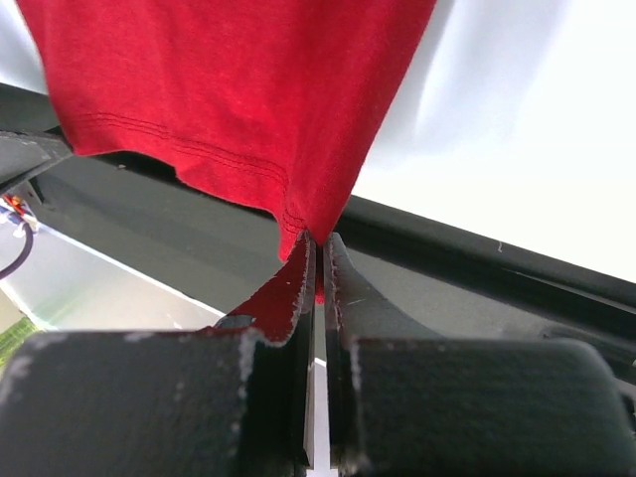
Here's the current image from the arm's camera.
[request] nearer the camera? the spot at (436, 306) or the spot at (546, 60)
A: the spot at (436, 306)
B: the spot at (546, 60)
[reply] B
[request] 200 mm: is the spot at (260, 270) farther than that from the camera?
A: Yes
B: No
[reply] A
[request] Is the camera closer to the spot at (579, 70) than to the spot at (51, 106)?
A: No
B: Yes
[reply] B
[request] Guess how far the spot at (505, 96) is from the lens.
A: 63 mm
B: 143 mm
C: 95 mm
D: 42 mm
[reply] B
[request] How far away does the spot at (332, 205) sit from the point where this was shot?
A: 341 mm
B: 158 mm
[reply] B
